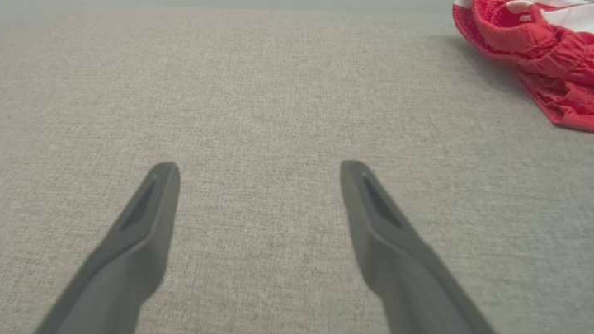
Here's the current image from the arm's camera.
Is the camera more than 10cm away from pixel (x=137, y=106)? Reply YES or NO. YES
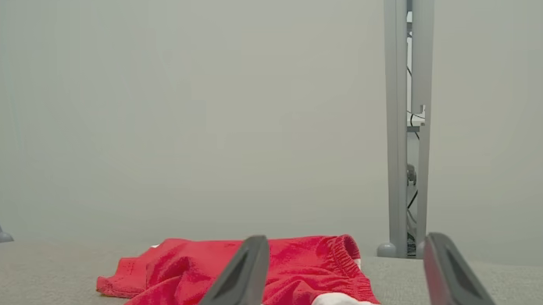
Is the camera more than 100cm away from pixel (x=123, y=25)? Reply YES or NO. NO
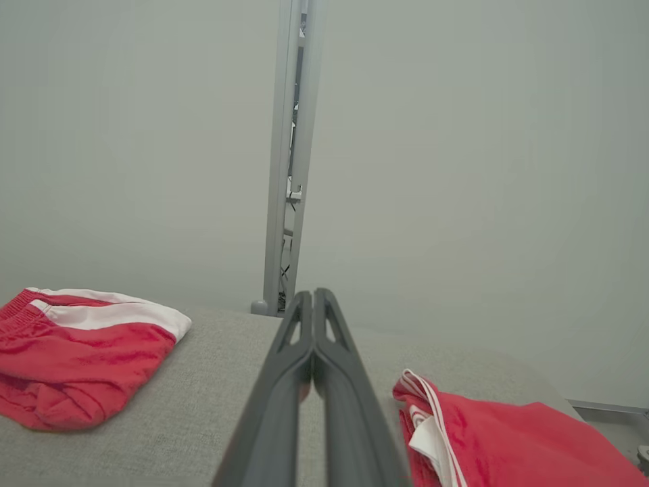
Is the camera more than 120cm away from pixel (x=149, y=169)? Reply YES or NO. NO
